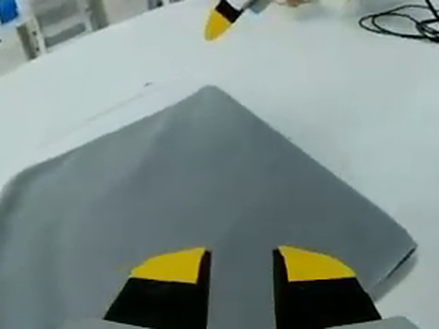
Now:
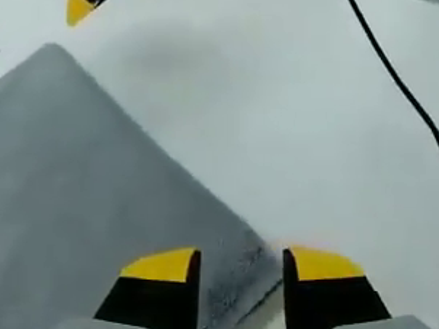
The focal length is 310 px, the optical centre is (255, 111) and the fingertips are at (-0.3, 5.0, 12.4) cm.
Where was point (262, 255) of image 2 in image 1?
[409, 257]
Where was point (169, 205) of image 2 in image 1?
[339, 218]
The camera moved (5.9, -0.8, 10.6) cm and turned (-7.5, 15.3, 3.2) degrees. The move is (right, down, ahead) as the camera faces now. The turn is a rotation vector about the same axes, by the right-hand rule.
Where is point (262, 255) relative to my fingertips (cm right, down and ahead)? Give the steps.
Match in image 1: (409, 257)
Lens distortion: too large to triangulate
Estimated depth ≈ 15.5 cm
Right of the camera ≈ 0.4 cm
Down from the camera ≈ 7.8 cm
Offset = (right, down, depth) - fingertips = (0.4, 7.8, 15.5) - (-0.3, 5.0, 12.4) = (0.7, 2.8, 3.1) cm
Between the fingers? no
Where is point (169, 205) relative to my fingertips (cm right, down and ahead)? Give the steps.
Match in image 1: (339, 218)
Lens distortion: too large to triangulate
Estimated depth ≈ 17.9 cm
Right of the camera ≈ -5.3 cm
Down from the camera ≈ 5.8 cm
Offset = (right, down, depth) - fingertips = (-5.3, 5.8, 17.9) - (-0.3, 5.0, 12.4) = (-5.0, 0.8, 5.5) cm
Between the fingers? no
